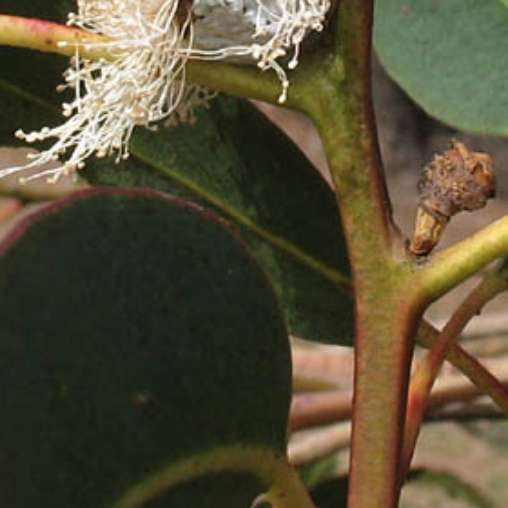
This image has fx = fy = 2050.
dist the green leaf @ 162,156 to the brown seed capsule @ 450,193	0.033 m
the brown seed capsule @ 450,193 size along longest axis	0.011 m
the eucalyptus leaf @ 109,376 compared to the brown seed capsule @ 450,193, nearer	the eucalyptus leaf
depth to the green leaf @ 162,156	0.202 m
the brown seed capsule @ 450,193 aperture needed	0.006 m
